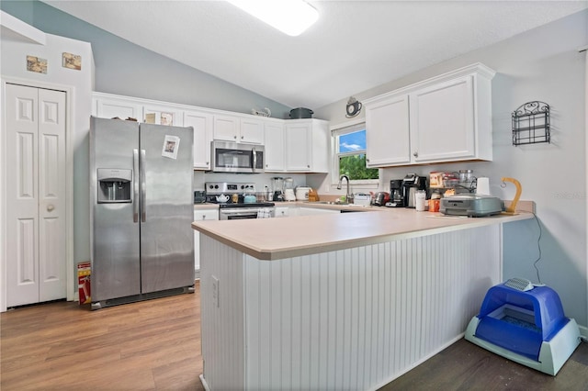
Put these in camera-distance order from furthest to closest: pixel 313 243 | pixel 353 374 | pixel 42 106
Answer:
pixel 42 106 → pixel 353 374 → pixel 313 243

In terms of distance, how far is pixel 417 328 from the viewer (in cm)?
183

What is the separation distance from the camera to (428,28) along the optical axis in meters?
2.56

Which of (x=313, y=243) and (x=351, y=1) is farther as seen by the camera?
(x=351, y=1)

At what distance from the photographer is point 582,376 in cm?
168

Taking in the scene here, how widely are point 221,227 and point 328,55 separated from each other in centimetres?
262

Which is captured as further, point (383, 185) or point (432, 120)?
point (383, 185)

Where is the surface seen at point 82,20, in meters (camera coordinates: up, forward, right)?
(2.08, 3.44, -2.51)

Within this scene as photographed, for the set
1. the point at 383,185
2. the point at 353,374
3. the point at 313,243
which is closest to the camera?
the point at 313,243

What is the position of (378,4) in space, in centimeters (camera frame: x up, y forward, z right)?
(158, 240, 70)

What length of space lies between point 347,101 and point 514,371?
349 centimetres

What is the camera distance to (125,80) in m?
3.72

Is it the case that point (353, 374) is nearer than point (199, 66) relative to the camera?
Yes

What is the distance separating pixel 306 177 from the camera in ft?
16.7

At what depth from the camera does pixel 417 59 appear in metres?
3.03

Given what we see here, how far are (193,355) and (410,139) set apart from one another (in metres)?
2.67

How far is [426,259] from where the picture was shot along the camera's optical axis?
6.15 feet

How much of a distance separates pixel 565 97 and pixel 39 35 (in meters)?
4.52

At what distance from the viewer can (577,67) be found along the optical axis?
2121mm

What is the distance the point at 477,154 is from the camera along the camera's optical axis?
2449mm

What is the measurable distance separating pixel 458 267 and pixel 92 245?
313 centimetres

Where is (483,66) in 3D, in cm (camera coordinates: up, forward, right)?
(109, 246, 161)

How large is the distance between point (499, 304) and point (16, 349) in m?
3.47
